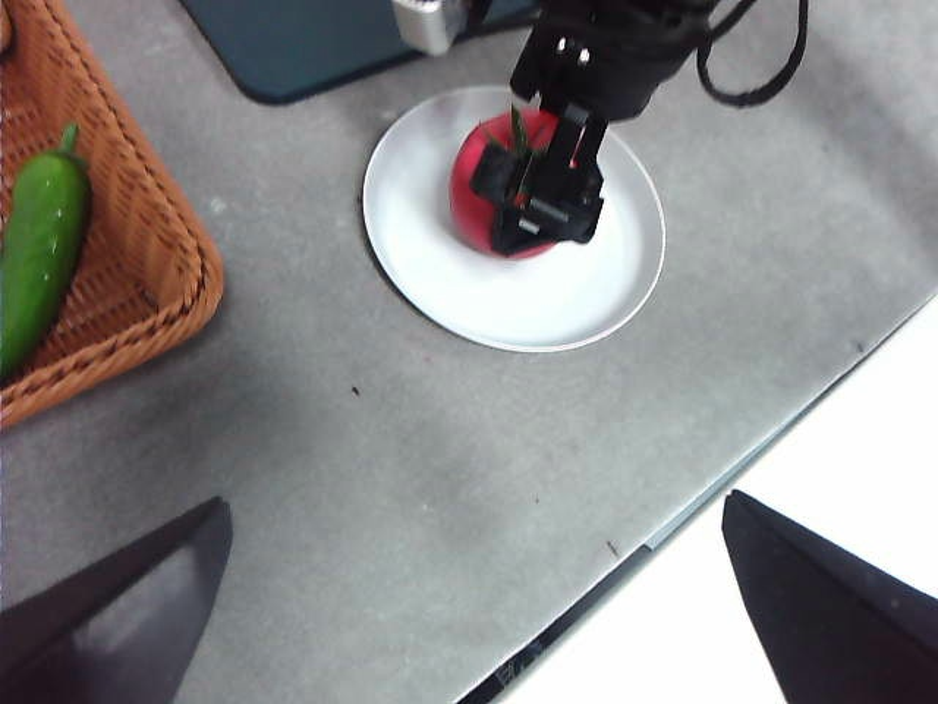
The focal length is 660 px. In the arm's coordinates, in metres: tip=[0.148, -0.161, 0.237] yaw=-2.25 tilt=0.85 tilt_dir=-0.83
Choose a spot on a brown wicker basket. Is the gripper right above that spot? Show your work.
Brown wicker basket: pixel (131, 292)
Going straight down, the gripper lands at: (407, 630)
Gap right in the picture ≈ -0.150 m
Gap up in the picture ≈ 0.158 m
Picture right, in the arm's axes = (cos(yaw), sin(yaw)) = (cos(-2.25), sin(-2.25)) = (-0.628, -0.778)
Picture up, in the arm's axes = (-sin(yaw), cos(yaw)) = (0.778, -0.628)
Move = gap right × picture right + gap up × picture up = -0.150 × (-0.628, -0.778) + 0.158 × (0.778, -0.628) = (0.217, 0.017) m
Goal = tip + move = (0.148, -0.161) + (0.217, 0.017) = (0.365, -0.144) m
Distance to move = √(0.217² + 0.017²) = 0.218 m
Lined up (within 0.02 m)? 0.218 ≥ 0.02, so no
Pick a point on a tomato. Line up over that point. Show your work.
Tomato: pixel (472, 206)
Going straight down, the gripper lands at: (407, 630)
Gap right in the picture ≈ 0.023 m
Gap up in the picture ≈ 0.212 m
Picture right, in the arm's axes = (cos(yaw), sin(yaw)) = (cos(-2.25), sin(-2.25)) = (-0.628, -0.778)
Picture up, in the arm's axes = (-sin(yaw), cos(yaw)) = (0.778, -0.628)
Move = gap right × picture right + gap up × picture up = 0.023 × (-0.628, -0.778) + 0.212 × (0.778, -0.628) = (0.150, -0.151) m
Goal = tip + move = (0.148, -0.161) + (0.150, -0.151) = (0.298, -0.312) m
Distance to move = √(0.150² + (-0.151)²) = 0.213 m
Lined up already (within 0.02 m)? 0.213 ≥ 0.02, so no
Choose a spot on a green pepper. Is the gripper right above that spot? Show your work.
Green pepper: pixel (38, 242)
Going straight down, the gripper lands at: (407, 630)
Gap right in the picture ≈ -0.184 m
Gap up in the picture ≈ 0.164 m
Picture right, in the arm's axes = (cos(yaw), sin(yaw)) = (cos(-2.25), sin(-2.25)) = (-0.628, -0.778)
Picture up, in the arm's axes = (-sin(yaw), cos(yaw)) = (0.778, -0.628)
Move = gap right × picture right + gap up × picture up = -0.184 × (-0.628, -0.778) + 0.164 × (0.778, -0.628) = (0.243, 0.040) m
Goal = tip + move = (0.148, -0.161) + (0.243, 0.040) = (0.391, -0.121) m
Distance to move = √(0.243² + 0.040²) = 0.246 m
Lined up (within 0.02 m)? 0.246 ≥ 0.02, so no
